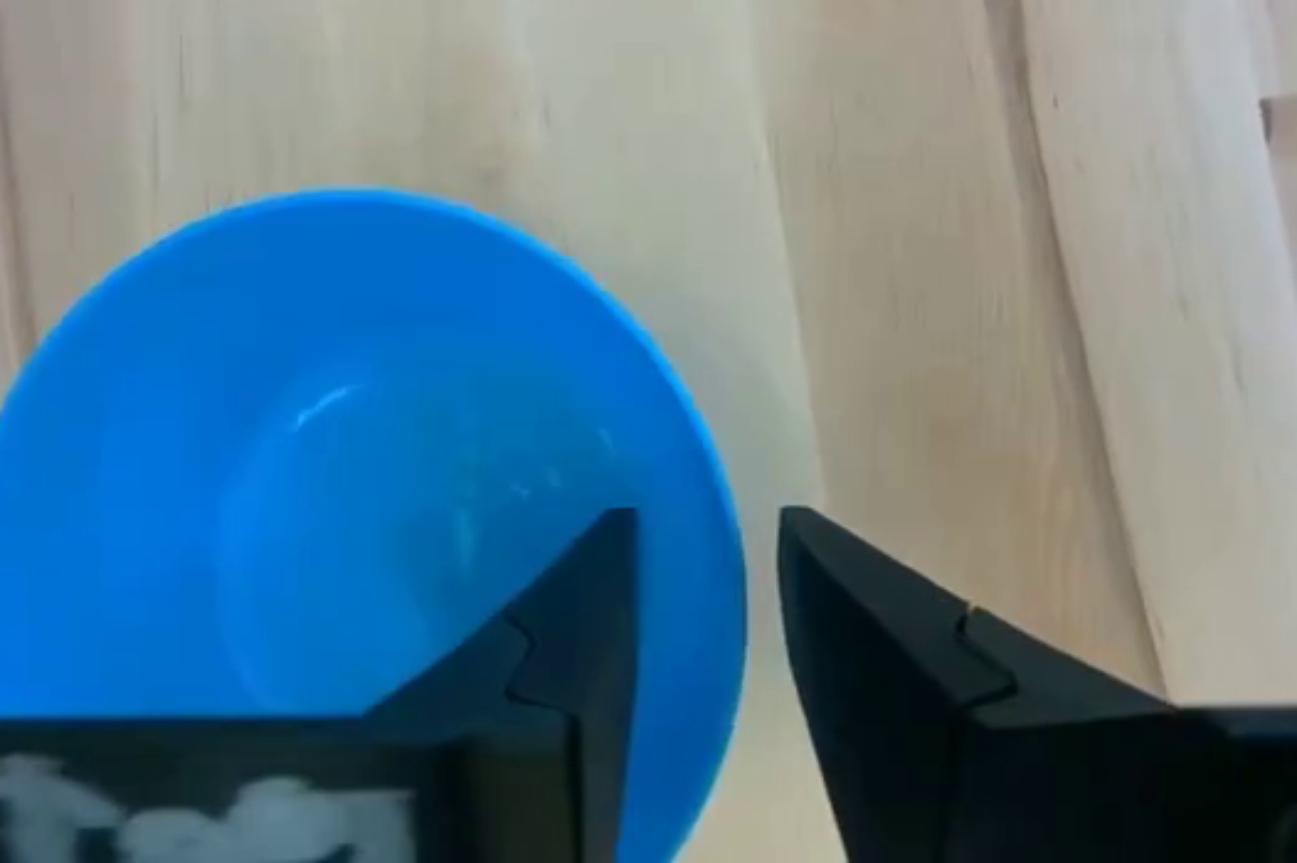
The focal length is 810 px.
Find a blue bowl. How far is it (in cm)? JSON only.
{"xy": [343, 405], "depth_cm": 15.0}
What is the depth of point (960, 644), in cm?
7.0
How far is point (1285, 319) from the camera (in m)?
0.142
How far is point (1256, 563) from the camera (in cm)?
14.1
